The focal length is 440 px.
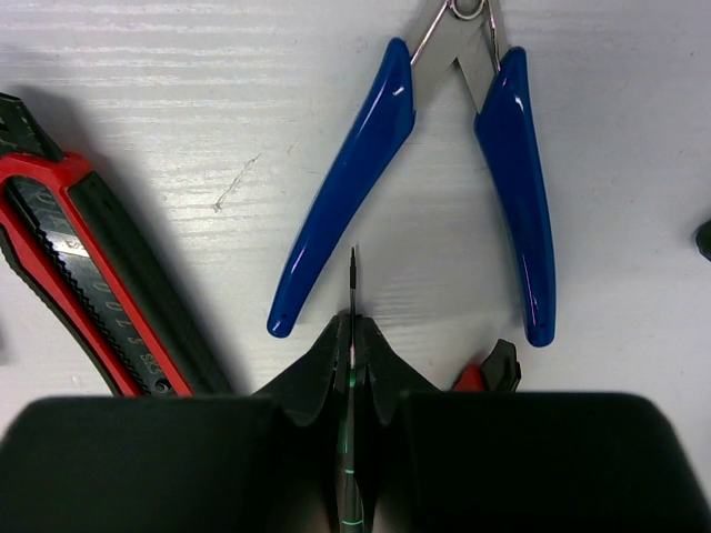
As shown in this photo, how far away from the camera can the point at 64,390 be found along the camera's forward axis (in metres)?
0.163

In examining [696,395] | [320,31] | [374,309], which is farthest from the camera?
[696,395]

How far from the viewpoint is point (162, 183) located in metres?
0.119

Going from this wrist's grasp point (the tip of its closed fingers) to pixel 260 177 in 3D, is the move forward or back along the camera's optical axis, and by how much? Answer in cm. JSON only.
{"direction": "back", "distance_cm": 3.1}

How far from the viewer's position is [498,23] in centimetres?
9.7

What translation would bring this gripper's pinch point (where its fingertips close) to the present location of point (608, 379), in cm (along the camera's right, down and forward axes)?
(9.7, 2.3, 1.6)

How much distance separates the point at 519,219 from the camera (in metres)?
0.118

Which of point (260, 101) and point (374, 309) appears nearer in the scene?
point (260, 101)

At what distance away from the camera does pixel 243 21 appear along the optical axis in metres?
0.098

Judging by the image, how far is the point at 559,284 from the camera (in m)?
0.140

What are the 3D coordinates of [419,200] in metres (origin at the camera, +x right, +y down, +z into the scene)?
(0.019, -0.018, 0.123)

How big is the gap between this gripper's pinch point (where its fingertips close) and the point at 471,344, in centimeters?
4.3

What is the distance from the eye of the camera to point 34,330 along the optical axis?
0.480ft

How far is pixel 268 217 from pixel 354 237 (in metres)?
0.026

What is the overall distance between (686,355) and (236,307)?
162mm

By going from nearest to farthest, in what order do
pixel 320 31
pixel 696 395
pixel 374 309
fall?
1. pixel 320 31
2. pixel 374 309
3. pixel 696 395

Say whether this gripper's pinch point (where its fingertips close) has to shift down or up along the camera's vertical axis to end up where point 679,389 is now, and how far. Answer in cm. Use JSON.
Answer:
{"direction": "down", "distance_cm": 2.8}

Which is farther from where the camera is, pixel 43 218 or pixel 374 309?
pixel 374 309

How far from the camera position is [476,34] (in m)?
0.097

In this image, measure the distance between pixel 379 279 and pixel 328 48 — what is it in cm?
6.7

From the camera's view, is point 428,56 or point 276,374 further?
point 276,374

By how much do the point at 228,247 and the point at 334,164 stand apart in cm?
4.3

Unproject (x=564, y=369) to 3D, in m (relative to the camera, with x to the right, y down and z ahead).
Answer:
(0.079, 0.039, 0.161)

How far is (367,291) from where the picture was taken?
14.0cm

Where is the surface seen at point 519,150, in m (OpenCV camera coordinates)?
(0.042, -0.028, 0.108)

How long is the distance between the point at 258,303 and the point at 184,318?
0.023m
